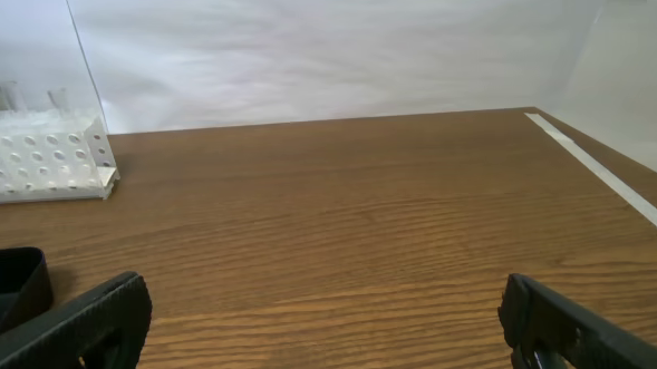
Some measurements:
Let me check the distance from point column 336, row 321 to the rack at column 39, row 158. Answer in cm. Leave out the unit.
37.0
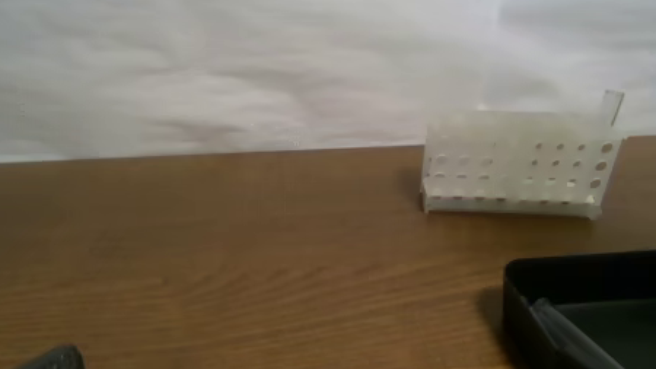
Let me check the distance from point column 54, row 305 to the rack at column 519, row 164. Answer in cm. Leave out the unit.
44.5
